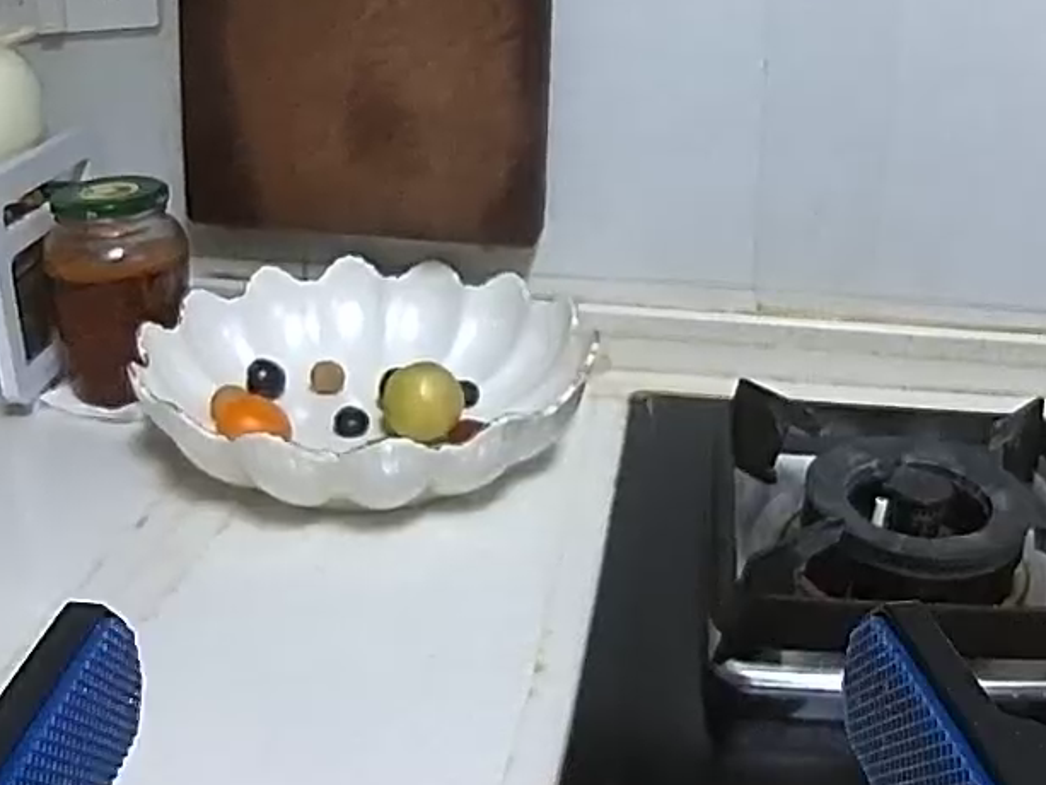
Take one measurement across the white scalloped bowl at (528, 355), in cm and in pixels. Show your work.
True size ≈ 27.2 cm
Opposite edges: (133, 372), (580, 394)
Apparent size = √((580 − 133)² + (394 − 372)²) = 448 px
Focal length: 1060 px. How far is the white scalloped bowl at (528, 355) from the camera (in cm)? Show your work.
Depth = focal length × true size / apparent size = 1060 × 27.2 / 448 = 64.4 cm
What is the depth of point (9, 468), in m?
0.61
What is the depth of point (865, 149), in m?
0.68
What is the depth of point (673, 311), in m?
0.74
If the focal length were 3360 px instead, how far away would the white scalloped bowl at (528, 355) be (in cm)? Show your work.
Depth = focal length × true size / apparent size = 3360 × 27.2 / 448 = 204.0 cm
